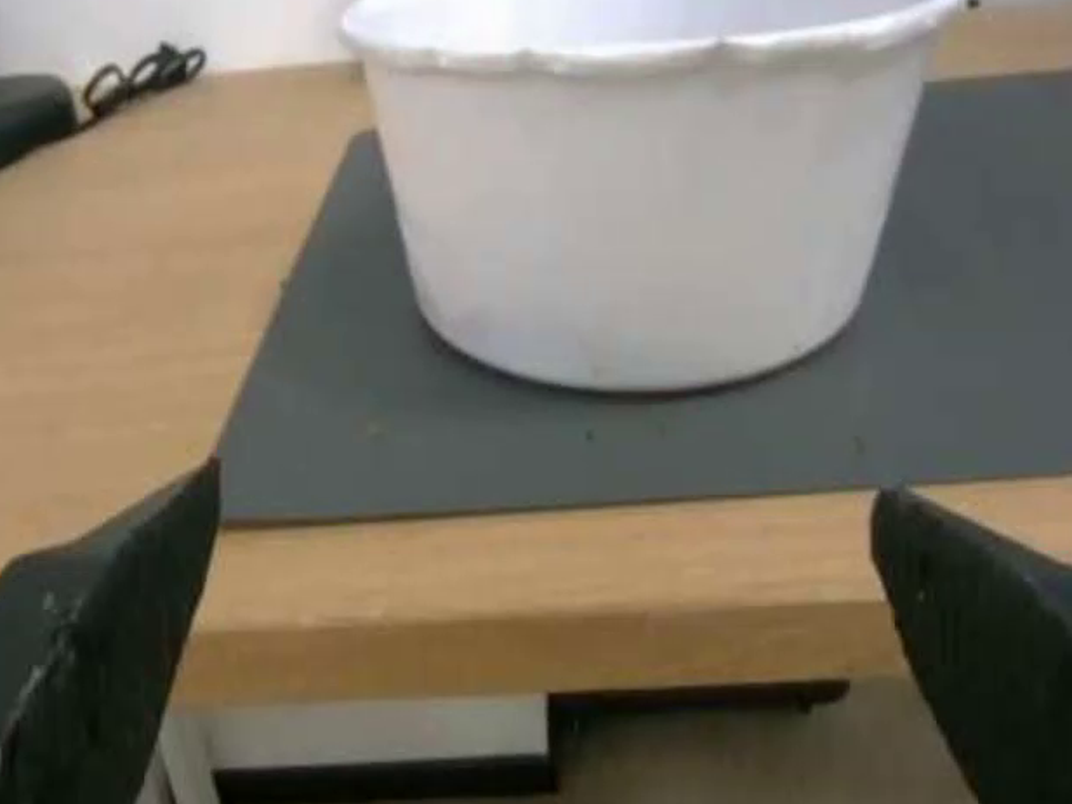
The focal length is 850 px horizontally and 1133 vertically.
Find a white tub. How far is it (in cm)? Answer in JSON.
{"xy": [643, 136], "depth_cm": 25.2}
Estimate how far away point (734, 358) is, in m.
0.298
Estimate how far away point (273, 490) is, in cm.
28.6
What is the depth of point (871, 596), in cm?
23.3
